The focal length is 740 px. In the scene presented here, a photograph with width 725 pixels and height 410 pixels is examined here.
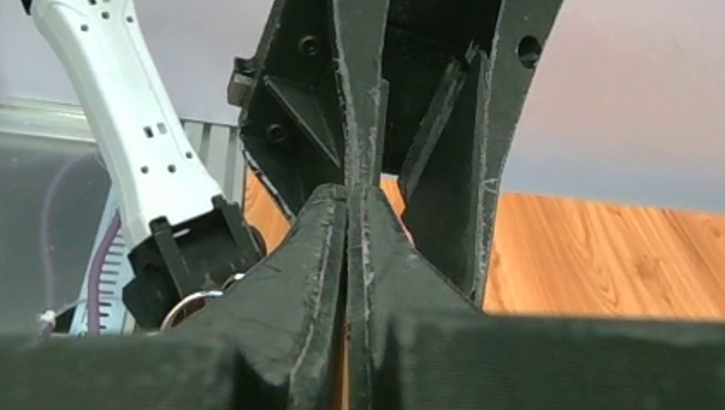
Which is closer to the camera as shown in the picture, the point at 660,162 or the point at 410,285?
the point at 410,285

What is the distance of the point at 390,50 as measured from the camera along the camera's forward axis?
22.0cm

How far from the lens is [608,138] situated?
88.4 cm

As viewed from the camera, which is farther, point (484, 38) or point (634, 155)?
point (634, 155)

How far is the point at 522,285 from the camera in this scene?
2.452 feet

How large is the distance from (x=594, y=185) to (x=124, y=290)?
61.8 centimetres

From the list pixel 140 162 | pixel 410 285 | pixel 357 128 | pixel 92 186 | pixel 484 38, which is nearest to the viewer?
pixel 410 285

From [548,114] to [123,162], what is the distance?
0.526 meters

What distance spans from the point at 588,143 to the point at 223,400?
89.8 cm

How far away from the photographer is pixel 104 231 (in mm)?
674

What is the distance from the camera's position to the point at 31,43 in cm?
73.0

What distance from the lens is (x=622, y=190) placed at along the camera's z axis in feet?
3.076

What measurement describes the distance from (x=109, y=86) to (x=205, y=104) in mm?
319

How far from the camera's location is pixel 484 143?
0.638ft

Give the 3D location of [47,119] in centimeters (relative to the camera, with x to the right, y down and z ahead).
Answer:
(-33.3, -9.0, 76.7)

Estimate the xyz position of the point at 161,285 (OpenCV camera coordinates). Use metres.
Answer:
(-0.132, 0.051, 0.488)

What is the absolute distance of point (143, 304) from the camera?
503 mm

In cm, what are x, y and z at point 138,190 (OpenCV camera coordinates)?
(-14.8, -1.0, 48.8)

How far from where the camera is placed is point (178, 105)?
2.641ft

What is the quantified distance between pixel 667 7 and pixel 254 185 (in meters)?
0.476

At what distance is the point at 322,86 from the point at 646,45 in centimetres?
68.7

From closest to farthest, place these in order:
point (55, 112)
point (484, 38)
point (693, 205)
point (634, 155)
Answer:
point (484, 38)
point (55, 112)
point (634, 155)
point (693, 205)

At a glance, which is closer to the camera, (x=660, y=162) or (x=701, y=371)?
(x=701, y=371)
